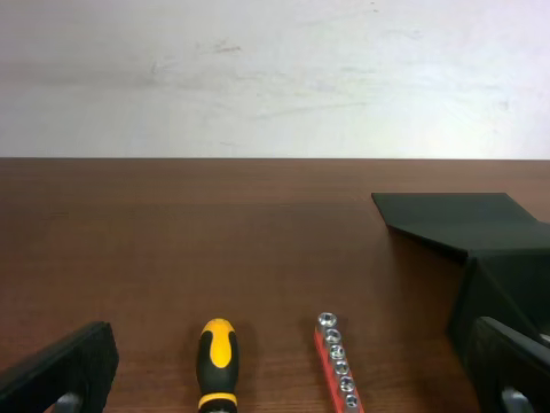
- How far into the scene is the red socket rail @ x=335, y=361, counting from the camera?
- Depth: 260 millimeters.
- What is the distance between the camera and the container wall @ x=523, y=286?
- The depth is 283 millimeters.
- How far back from the lens is the spot at pixel x=92, y=124?
- 578 millimeters from the camera.
- Where along the depth axis is the spot at pixel x=395, y=304, counting from the camera?
- Maybe 338 millimeters.
- Could you estimate how far the spot at pixel x=67, y=109 is from the camera?
- It's 565 millimeters away.
- Tell me by how much the spot at pixel x=141, y=78 is farther from the camera than the spot at pixel x=202, y=283.
- About 189 millimeters further away.
